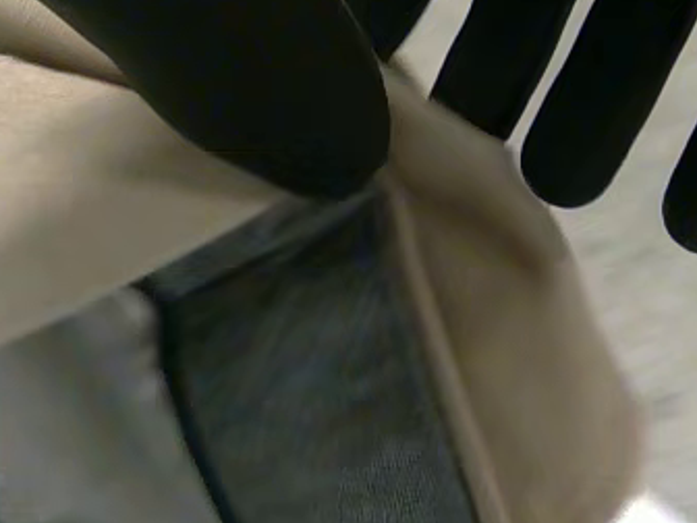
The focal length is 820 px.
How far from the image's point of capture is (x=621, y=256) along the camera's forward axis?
64.9cm

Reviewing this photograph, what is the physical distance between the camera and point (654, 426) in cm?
64.5

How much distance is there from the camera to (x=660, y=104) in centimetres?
62.3

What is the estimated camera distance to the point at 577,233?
0.668 metres
